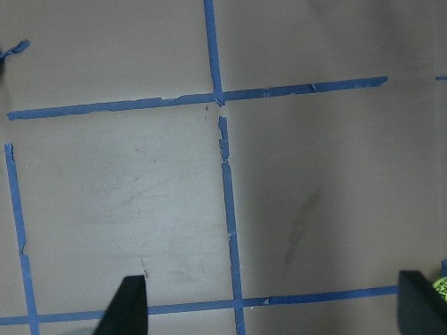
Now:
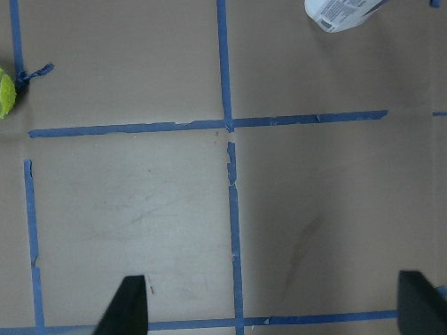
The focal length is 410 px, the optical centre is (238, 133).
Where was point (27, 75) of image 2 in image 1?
[2, 54]
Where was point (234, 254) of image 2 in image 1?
[230, 234]
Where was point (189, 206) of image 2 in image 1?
[180, 186]
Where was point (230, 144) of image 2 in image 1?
[221, 118]
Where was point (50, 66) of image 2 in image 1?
[26, 42]
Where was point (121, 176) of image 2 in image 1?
[108, 157]
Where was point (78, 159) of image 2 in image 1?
[61, 141]
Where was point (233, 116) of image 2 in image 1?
[223, 89]
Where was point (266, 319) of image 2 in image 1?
[266, 299]
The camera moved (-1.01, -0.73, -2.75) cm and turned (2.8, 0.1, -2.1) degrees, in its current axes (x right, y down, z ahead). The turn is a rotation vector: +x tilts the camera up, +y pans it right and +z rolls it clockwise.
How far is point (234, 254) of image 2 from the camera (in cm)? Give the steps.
In image 1: (230, 234)
Lens distortion: small
Corrected for the turn = (230, 234) rotated by (-2.8, -0.1, 2.1) degrees = (225, 255)
Disparity in x = 225 - 234 = -9 px, too small to triangulate
Depth by eye ≈ 49.3 cm
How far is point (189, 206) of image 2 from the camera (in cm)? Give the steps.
In image 1: (180, 186)
Lens distortion: small
Corrected for the turn = (180, 186) rotated by (-2.8, -0.1, 2.1) degrees = (177, 204)
Disparity in x = 177 - 189 = -12 px
Pixels from centre = 177 - 238 = -61 px
Depth = (focal length × move right - pixels from centre × move ahead) / disparity = (410 × (-1.01) - (-61) × (-2.75)) / (-12) = (-414.1 - 167.75) / (-12) = -581.85 / (-12) = 48.5 cm
